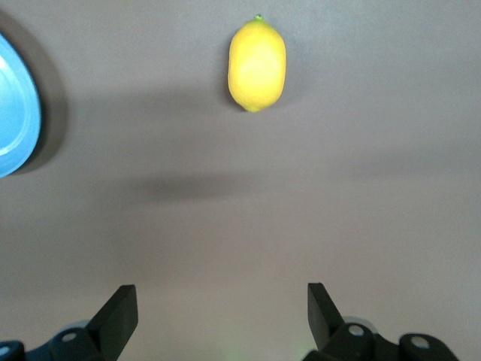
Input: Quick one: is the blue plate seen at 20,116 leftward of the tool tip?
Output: Yep.
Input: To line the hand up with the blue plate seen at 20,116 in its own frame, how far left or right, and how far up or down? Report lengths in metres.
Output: Left: 0.240 m, up: 0.114 m.
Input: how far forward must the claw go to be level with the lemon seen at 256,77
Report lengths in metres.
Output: 0.132 m.
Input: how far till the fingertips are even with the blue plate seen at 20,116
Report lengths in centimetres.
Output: 18.1 cm.
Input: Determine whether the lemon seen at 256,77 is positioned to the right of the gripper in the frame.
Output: Yep.
